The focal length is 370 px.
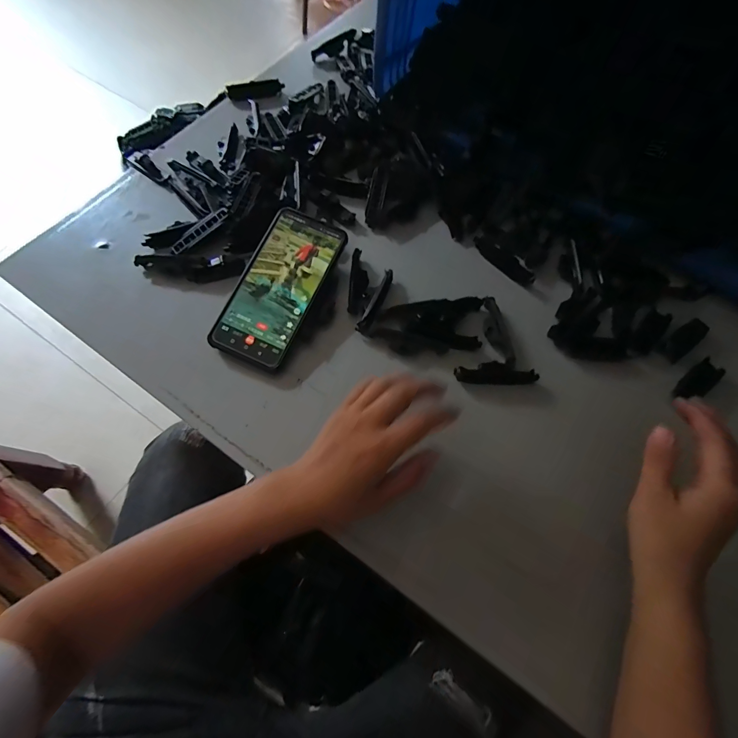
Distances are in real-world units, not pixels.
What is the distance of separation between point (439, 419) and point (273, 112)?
0.49m

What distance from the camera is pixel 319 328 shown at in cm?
38.4

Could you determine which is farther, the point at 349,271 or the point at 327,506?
the point at 349,271

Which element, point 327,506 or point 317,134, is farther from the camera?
point 317,134

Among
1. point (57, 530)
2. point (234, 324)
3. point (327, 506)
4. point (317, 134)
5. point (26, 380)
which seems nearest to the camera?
point (327, 506)

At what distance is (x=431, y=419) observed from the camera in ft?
0.92

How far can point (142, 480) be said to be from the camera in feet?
1.55

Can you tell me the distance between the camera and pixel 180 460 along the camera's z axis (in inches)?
18.56

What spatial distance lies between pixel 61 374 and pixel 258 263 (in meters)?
1.31

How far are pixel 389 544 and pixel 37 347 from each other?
4.966ft

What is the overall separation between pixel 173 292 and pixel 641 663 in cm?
51.8

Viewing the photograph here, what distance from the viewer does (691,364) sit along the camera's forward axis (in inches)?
15.11

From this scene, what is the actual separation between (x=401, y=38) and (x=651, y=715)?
680mm

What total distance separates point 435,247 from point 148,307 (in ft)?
1.09

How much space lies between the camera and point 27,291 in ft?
1.29

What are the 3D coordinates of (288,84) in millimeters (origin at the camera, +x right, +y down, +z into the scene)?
(-117, -412, 538)

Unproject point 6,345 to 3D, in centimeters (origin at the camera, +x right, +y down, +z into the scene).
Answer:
(-120.9, -7.7, 123.7)

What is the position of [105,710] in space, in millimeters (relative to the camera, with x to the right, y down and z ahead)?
(-247, 320, 348)

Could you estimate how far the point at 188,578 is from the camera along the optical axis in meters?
0.27

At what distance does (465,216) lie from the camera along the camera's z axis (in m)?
0.45

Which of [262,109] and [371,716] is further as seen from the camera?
[262,109]

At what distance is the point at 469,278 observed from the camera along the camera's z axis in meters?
0.43

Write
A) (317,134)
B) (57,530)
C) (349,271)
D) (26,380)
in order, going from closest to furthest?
1. (349,271)
2. (317,134)
3. (57,530)
4. (26,380)
